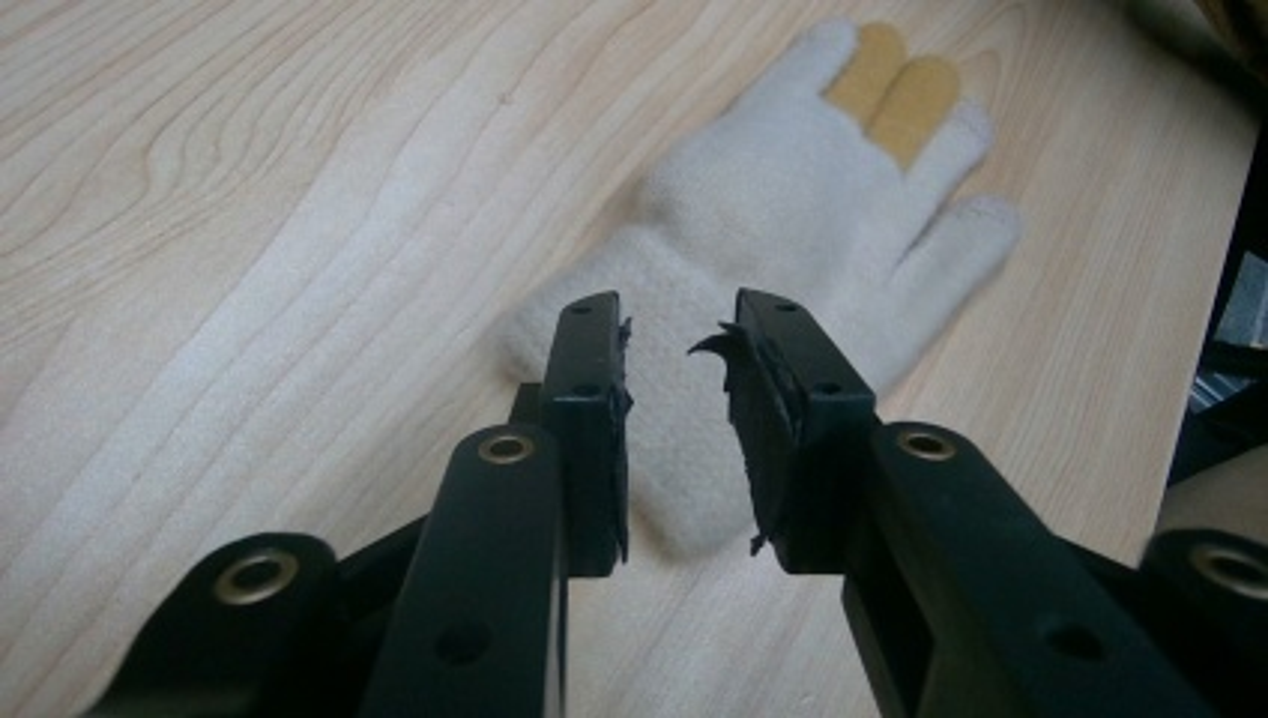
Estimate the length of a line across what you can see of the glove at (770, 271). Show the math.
True size ≈ 9.0 cm
Edge pixels: (660, 161), (887, 387)
Size in pixels = √((887 − 660)² + (387 − 161)²) = 320 px
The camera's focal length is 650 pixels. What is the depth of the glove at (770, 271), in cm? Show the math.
Distance from the camera = focal length × true size / size in pixels = 650 × 9.0 / 320 = 18.3 cm
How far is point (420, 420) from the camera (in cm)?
15.5
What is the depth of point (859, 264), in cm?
19.3
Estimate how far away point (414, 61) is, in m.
0.192
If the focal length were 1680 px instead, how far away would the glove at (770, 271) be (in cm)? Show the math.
Distance from the camera = focal length × true size / size in pixels = 1680 × 9.0 / 320 = 47.2 cm
